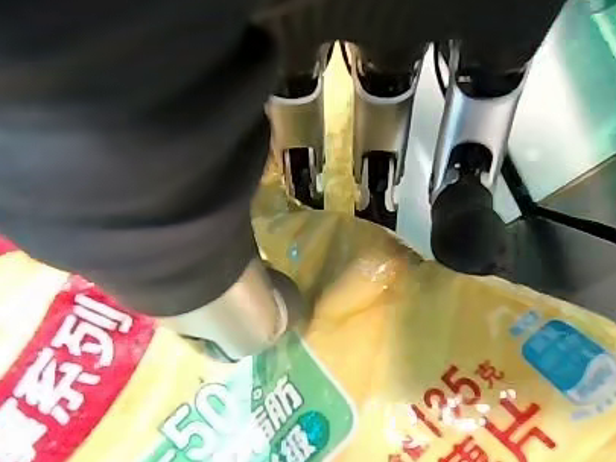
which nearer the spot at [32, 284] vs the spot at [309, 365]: spot at [309, 365]
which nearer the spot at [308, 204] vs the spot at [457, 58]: spot at [457, 58]
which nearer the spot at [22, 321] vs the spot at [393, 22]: spot at [393, 22]
